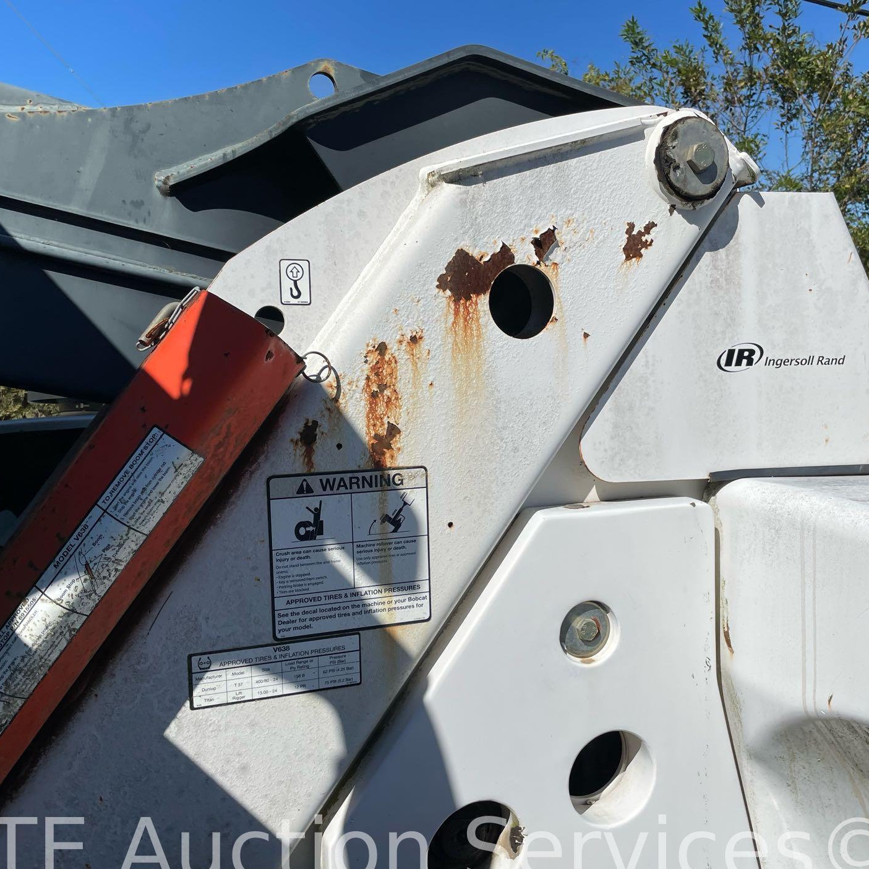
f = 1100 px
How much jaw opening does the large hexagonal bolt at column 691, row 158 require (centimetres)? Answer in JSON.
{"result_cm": 6.6}
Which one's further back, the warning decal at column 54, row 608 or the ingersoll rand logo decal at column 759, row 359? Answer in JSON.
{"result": "ingersoll rand logo decal"}
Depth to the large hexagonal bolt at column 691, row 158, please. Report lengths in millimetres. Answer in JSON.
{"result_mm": 1000}
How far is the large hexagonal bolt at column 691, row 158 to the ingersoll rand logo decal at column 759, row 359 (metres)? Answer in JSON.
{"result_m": 0.200}
